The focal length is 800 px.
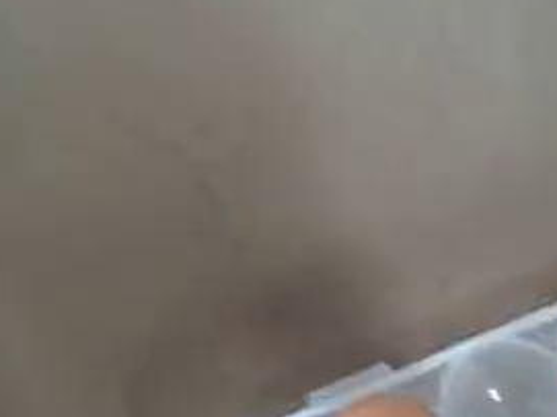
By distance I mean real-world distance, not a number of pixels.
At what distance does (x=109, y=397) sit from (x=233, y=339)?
5.3cm

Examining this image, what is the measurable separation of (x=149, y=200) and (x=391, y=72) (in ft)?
0.327

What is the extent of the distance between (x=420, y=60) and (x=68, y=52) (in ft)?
0.405

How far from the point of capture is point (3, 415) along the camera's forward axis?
0.317 m

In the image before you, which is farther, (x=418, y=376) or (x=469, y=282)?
(x=469, y=282)

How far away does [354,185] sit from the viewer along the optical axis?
29.5cm

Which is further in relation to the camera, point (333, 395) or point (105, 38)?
point (105, 38)

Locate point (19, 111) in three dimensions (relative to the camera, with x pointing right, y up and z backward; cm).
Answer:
(-9.0, 3.3, -30.1)

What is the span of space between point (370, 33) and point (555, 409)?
0.152 m

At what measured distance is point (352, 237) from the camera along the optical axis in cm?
29.7

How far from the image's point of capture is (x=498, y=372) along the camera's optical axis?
27.7 cm

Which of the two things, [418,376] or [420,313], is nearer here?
[418,376]

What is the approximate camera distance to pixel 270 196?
29.8 centimetres

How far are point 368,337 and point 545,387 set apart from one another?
6.9 cm

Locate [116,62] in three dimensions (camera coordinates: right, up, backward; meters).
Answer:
(-0.056, 0.051, -0.295)

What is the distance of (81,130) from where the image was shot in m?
0.300

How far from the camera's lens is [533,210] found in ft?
0.953

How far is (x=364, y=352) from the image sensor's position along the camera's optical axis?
30.3 centimetres

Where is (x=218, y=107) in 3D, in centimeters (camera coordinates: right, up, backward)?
(-2.0, 3.5, -29.5)

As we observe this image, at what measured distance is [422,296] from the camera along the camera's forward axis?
29.8cm

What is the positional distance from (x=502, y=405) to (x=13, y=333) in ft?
0.609
